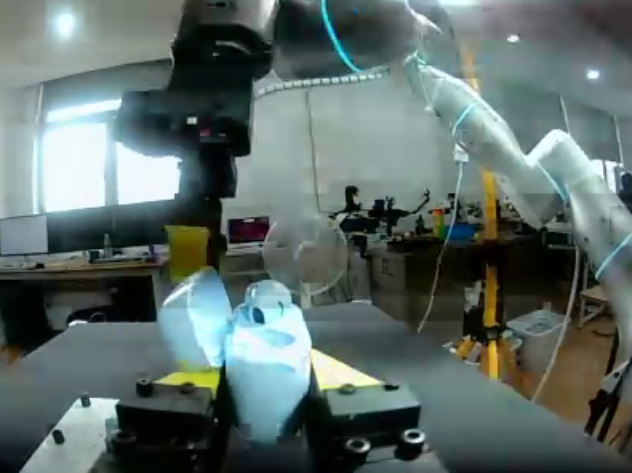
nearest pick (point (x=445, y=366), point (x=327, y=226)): point (x=445, y=366)
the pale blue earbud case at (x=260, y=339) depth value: 99 mm
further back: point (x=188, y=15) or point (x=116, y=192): point (x=116, y=192)
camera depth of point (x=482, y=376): 356 mm
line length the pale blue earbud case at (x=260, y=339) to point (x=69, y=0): 2657 mm
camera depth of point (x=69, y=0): 1405 mm
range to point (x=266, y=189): 2757 mm
